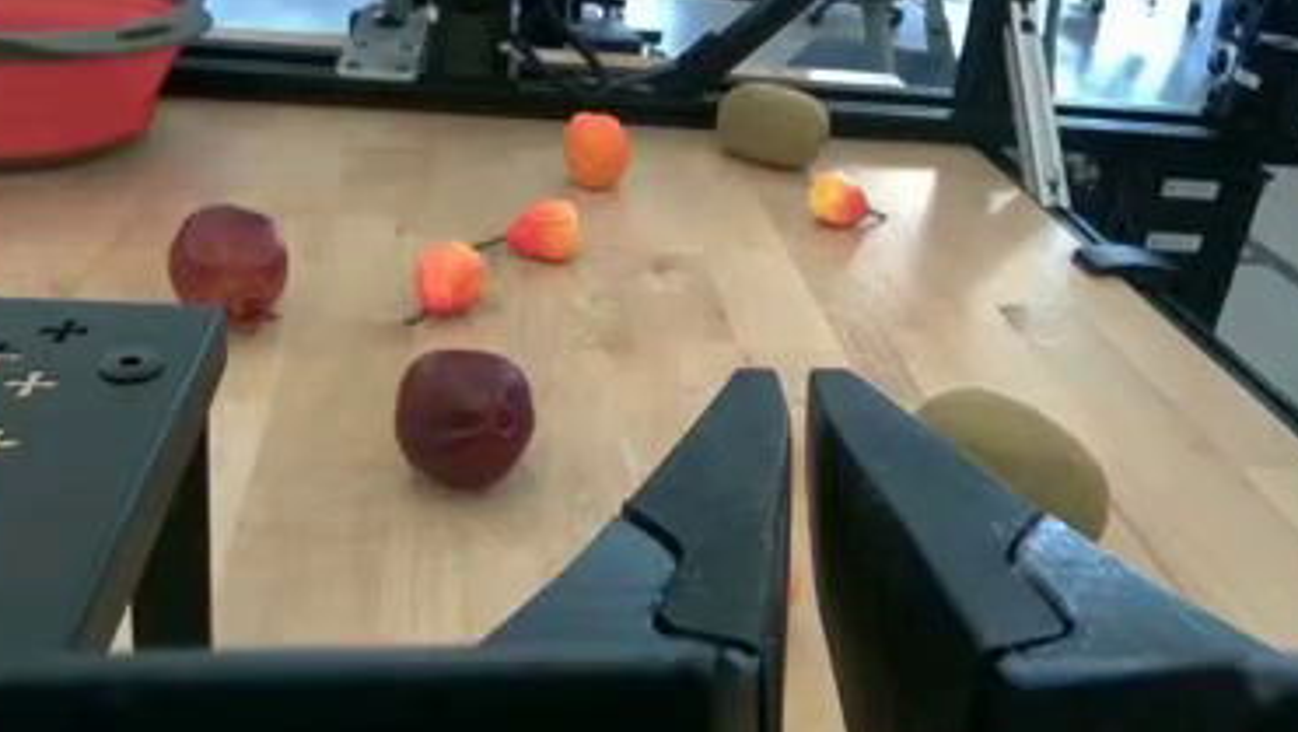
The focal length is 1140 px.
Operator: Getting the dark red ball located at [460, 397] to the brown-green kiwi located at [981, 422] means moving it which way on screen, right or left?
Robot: Right.
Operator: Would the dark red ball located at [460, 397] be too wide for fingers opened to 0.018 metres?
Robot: Yes.
